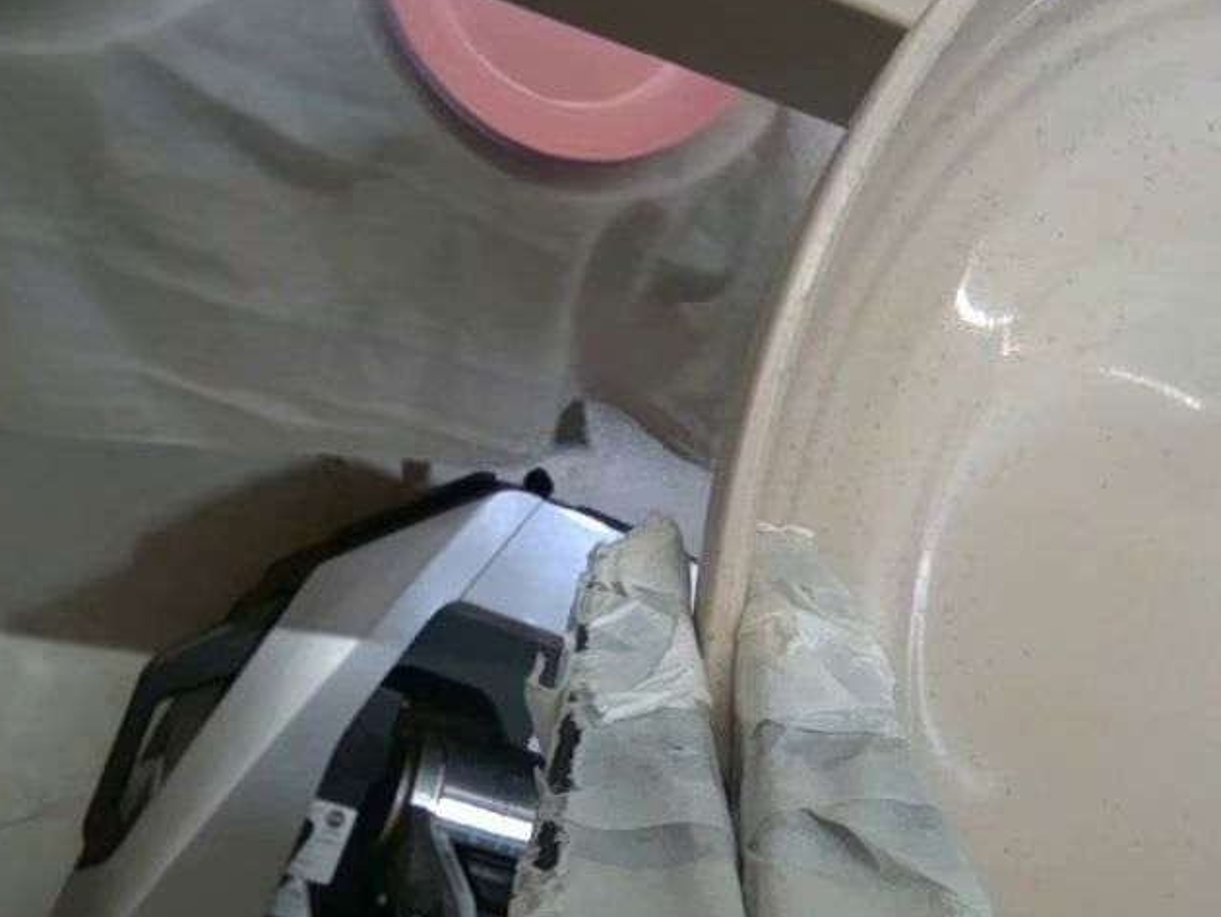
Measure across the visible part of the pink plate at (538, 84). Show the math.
True size ≈ 13.7 cm
Endpoints: (398, 32), (685, 139)
Size in the image = √((685 - 398)² + (139 - 32)²) = 306 px
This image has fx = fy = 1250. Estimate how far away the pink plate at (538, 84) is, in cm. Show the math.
Depth = focal length × true size / size in the image = 1250 × 13.7 / 306 = 56.0 cm
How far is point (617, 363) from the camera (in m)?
0.710
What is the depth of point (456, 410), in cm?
71.5
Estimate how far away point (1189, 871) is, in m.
0.185
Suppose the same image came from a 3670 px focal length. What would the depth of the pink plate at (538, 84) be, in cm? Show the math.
Depth = focal length × true size / size in the image = 3670 × 13.7 / 306 = 164.3 cm
